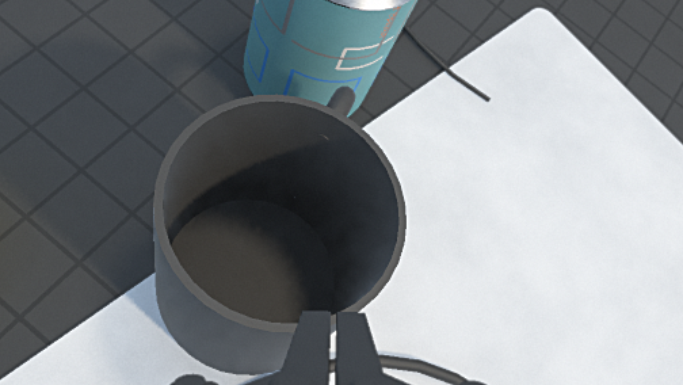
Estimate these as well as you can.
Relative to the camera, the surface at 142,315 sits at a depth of 292 mm.
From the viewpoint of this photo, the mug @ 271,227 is 321 mm away.
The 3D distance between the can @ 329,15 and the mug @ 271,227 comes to 112 mm.
